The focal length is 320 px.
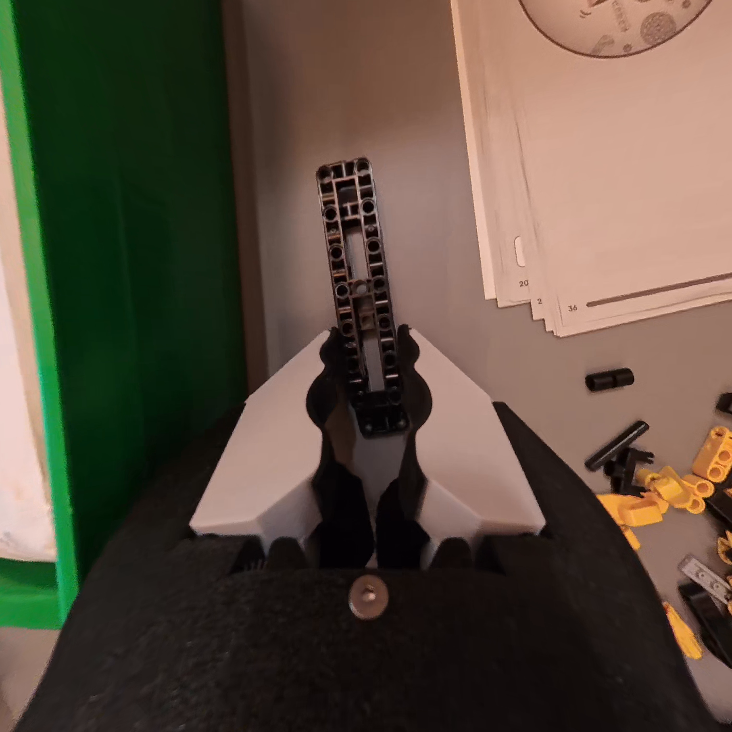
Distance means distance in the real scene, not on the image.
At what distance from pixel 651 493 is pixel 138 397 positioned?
201mm

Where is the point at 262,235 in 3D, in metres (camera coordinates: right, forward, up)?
(-0.050, 0.158, 0.062)

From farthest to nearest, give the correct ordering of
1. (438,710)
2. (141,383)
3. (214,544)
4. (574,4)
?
(574,4), (141,383), (214,544), (438,710)

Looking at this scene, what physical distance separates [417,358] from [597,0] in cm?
16.7

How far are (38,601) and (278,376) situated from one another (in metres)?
0.131

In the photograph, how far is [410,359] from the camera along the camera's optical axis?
0.395 feet

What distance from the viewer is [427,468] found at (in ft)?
0.242

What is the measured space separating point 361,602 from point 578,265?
15.3 centimetres

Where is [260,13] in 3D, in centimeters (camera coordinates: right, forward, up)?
(-4.8, 15.1, 16.0)

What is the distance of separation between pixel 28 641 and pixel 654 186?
15.57 inches

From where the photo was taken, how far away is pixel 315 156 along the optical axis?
15.3 cm

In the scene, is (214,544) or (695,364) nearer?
(214,544)

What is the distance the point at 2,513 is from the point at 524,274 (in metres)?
0.194

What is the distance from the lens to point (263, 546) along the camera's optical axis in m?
0.063

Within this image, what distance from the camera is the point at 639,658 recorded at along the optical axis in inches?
1.77

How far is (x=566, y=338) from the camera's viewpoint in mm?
145

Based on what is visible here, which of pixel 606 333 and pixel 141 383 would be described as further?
pixel 606 333

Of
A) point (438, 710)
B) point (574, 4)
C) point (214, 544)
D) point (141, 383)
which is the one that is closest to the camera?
point (438, 710)

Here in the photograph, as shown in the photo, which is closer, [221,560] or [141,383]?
[221,560]

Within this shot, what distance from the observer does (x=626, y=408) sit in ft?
0.472

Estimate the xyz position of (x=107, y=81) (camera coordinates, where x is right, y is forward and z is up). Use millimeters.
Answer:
(-59, 77, 65)

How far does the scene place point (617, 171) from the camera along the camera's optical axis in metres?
0.136

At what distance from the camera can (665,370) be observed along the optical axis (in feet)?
0.462
